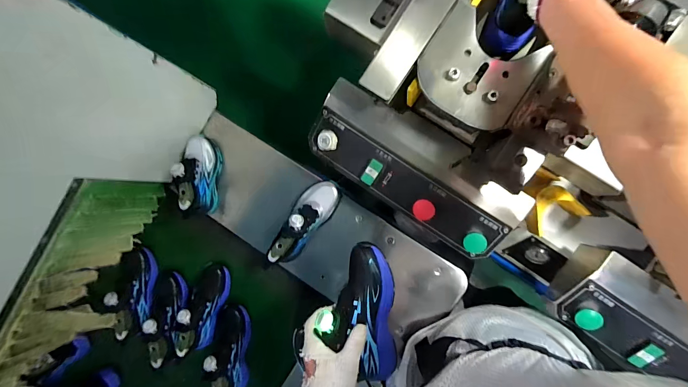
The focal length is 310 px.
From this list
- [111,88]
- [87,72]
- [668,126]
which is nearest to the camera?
[668,126]

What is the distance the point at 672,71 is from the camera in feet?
0.841

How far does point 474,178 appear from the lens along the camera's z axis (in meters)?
0.565

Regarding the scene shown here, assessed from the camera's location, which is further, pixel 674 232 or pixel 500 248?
pixel 500 248

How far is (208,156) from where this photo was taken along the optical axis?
0.781 metres

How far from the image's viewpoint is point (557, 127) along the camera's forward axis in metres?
0.394

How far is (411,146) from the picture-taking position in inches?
23.39

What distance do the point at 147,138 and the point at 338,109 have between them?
0.470m

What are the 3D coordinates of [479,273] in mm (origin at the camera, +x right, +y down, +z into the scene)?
(573, 340, 1332)

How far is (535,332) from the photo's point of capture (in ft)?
1.755

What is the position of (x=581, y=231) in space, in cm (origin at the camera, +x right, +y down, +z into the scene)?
(49.1, 7.9, 64.9)

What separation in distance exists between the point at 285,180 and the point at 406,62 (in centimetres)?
42.3

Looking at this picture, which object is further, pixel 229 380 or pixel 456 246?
pixel 229 380

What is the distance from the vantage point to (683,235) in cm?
19.9

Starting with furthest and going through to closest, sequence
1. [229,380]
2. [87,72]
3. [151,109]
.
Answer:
1. [229,380]
2. [151,109]
3. [87,72]

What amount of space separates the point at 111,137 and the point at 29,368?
607 millimetres

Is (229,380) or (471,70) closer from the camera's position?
(471,70)

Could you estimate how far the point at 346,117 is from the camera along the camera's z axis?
0.602m

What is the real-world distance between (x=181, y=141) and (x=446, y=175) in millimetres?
648

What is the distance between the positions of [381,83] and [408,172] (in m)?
0.186

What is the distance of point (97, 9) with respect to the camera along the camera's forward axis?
171.0 centimetres

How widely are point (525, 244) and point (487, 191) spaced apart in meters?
0.248

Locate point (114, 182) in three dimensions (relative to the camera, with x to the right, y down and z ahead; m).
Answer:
(-0.502, -0.024, 0.688)
